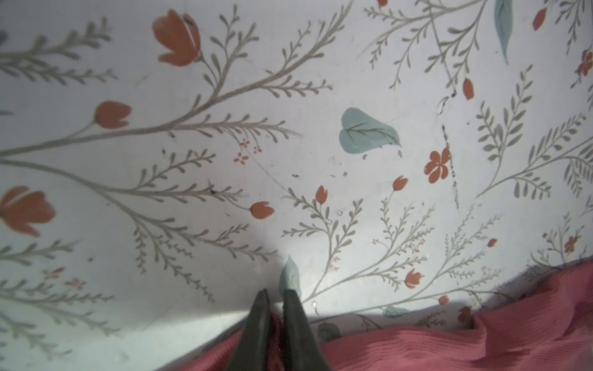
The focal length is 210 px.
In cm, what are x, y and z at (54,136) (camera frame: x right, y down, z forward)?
(-7.3, -1.4, 6.7)

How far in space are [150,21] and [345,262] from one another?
118 mm

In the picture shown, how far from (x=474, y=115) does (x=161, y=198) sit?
14.9 centimetres

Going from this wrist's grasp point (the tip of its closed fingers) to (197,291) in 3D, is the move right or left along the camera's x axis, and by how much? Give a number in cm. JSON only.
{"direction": "left", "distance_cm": 3.4}

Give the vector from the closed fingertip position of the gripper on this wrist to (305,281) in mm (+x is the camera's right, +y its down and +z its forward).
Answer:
(12, -8, 4)

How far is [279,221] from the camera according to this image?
90 millimetres

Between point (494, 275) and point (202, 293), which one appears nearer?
point (202, 293)

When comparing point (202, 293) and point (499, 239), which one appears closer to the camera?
point (202, 293)

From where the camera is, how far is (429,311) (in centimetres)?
12.3

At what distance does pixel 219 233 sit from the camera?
0.085 metres

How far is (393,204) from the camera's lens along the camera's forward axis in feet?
0.336

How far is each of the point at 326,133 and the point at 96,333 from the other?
119 millimetres

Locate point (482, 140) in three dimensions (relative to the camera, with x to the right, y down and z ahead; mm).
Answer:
(105, -21, 108)

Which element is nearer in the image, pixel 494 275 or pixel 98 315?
pixel 98 315

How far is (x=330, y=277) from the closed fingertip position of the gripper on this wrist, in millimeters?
27

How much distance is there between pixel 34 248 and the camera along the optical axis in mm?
72

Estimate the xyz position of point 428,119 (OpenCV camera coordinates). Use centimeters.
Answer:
(7.0, -2.9, 9.8)

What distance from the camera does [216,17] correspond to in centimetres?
7.1

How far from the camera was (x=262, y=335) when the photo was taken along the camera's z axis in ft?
0.224

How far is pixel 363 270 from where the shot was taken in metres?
0.106

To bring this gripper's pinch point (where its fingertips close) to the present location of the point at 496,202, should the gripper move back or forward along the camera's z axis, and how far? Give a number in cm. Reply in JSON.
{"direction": "forward", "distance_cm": 2.5}

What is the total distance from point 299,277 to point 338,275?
0.021 m

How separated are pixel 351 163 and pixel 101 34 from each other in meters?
0.098

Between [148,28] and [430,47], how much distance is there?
0.367ft

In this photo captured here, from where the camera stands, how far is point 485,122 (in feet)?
0.349
